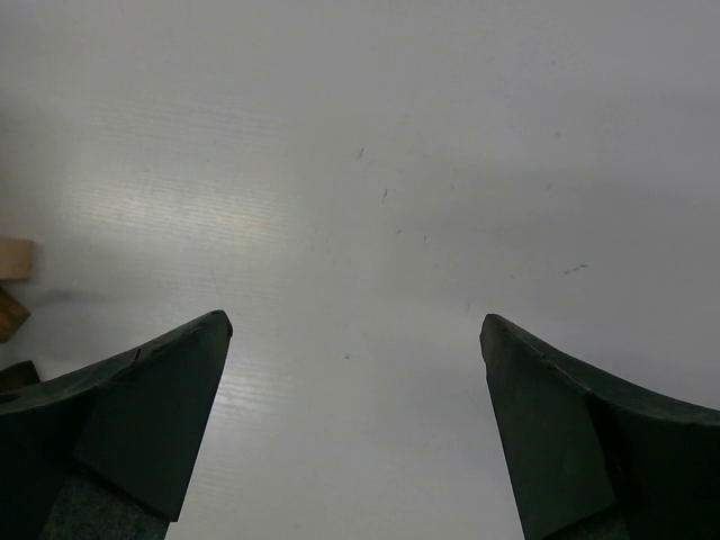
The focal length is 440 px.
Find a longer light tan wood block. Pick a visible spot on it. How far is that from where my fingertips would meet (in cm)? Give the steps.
Where the fingertips would meet: pixel (353, 322), depth ≈ 14.9 cm
Longer light tan wood block: pixel (16, 252), depth ≈ 32.1 cm
Forward = object depth - fingertip depth = 32.1 - 14.9 = 17.2 cm
Right of the fingertips ≈ -25.4 cm
Down from the fingertips ≈ -3.0 cm
Total distance = √(forward² + right² + down²) = √(17.2² + (-25.4)² + (-3.0)²) = 30.8 cm
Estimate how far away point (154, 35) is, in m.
0.34
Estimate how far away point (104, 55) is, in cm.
33.8
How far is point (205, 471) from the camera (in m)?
0.33
